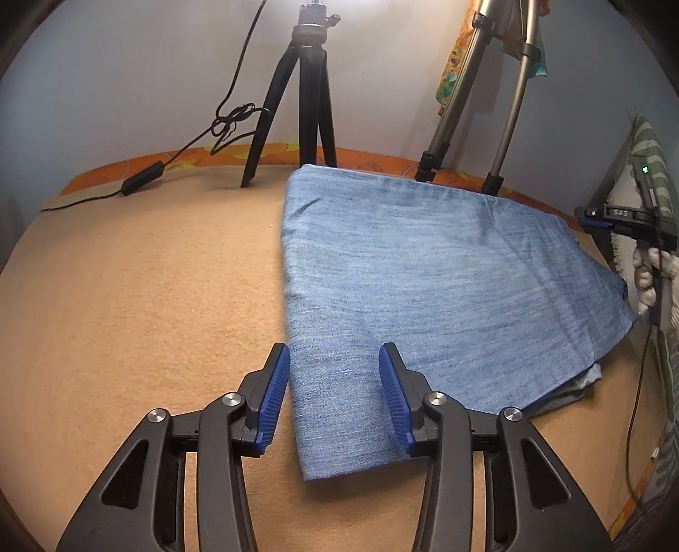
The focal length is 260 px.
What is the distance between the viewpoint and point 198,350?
132 millimetres

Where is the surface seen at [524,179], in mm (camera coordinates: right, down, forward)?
(436, -239, 452)

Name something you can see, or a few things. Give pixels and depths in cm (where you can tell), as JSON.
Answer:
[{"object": "black tripod", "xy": [301, 106]}, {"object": "adapter", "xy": [142, 181], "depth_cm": 21.9}, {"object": "tan blanket", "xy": [149, 319], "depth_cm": 13.7}, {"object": "silver tripod", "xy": [517, 106], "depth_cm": 27.3}]

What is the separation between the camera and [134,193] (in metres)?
0.22

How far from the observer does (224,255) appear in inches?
7.10

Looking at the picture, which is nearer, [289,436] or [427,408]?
[427,408]

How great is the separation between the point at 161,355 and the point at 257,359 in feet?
0.20

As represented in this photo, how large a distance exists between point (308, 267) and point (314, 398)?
82 mm

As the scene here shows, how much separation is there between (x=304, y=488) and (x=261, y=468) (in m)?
0.02

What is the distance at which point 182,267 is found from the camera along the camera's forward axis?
16.7 cm

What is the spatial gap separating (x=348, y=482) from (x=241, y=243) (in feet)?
0.58

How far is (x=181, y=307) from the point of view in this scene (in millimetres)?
147

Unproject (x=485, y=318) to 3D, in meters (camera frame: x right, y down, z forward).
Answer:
(0.109, 0.026, 0.166)

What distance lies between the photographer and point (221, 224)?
0.20 meters

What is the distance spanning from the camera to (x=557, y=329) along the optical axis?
16.7 cm

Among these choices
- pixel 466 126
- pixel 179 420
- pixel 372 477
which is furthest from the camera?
pixel 466 126

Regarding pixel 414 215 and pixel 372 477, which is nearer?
pixel 372 477

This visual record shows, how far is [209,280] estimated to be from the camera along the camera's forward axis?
0.538ft
